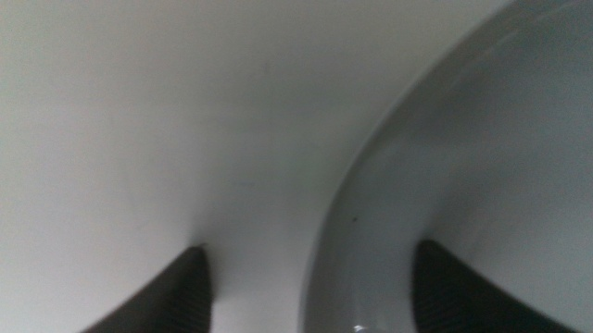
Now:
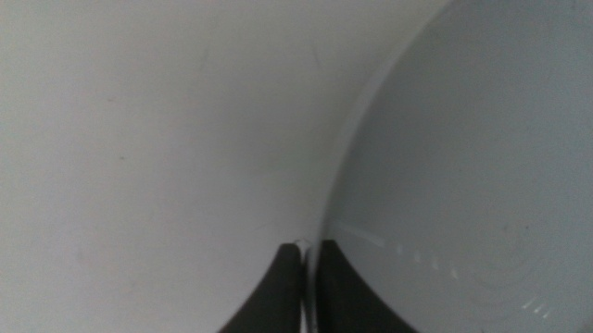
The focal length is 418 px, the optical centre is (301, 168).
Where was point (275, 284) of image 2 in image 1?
on the gripper
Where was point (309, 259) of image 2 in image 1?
on the gripper
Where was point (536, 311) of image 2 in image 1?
out of view
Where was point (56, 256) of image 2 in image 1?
out of view
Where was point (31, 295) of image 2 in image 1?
out of view
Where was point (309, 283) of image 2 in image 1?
on the gripper
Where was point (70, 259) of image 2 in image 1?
out of view
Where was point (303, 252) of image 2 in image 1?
on the gripper
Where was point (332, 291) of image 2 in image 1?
on the gripper
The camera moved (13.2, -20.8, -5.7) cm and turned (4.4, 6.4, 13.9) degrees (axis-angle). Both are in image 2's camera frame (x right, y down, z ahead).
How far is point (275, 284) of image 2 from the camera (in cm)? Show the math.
Same point in image 1: it moves with the camera, so can't triangulate
Estimated depth ≈ 9.1 cm
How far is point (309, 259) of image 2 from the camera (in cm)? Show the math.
Same point in image 1: it moves with the camera, so can't triangulate
Estimated depth ≈ 13.3 cm
